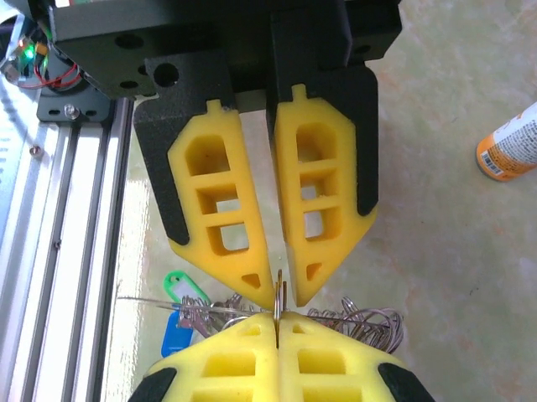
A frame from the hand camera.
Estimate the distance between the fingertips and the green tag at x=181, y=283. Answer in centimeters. 21.3
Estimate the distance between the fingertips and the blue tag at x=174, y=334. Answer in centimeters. 20.4
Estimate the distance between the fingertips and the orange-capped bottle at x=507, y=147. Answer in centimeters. 33.1
